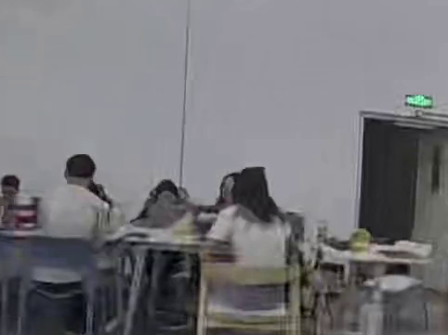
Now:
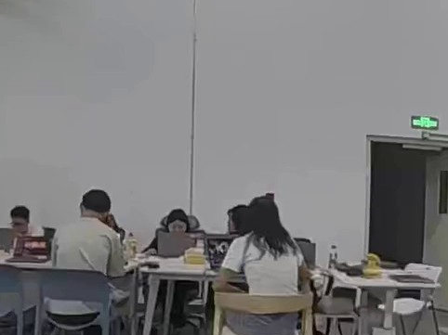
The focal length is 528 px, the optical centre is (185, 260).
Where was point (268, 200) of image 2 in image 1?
[257, 172]
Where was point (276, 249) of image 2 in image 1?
[264, 220]
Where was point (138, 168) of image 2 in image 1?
[129, 139]
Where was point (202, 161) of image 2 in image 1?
[193, 137]
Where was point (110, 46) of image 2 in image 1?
[103, 17]
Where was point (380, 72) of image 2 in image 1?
[375, 50]
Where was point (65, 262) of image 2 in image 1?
[51, 230]
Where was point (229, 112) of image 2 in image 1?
[221, 85]
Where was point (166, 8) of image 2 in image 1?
out of view
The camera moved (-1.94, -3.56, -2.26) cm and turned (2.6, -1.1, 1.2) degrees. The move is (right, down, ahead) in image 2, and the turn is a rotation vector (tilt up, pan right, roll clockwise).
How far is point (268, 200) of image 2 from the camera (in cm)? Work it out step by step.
Match in image 1: (257, 172)
Lens distortion: small
Without the rotation = (257, 172) rotated by (-2.6, 1.1, -1.2) degrees = (265, 195)
Disparity in y = 195 - 200 = -5 px, too small to triangulate
Estimated depth: about 304.9 cm
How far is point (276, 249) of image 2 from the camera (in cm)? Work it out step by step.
Match in image 1: (264, 220)
Lens distortion: small
Without the rotation = (264, 220) rotated by (-2.6, 1.1, -1.2) degrees = (274, 242)
Disparity in y = 242 - 249 = -7 px, too small to triangulate
Estimated depth: about 292.7 cm
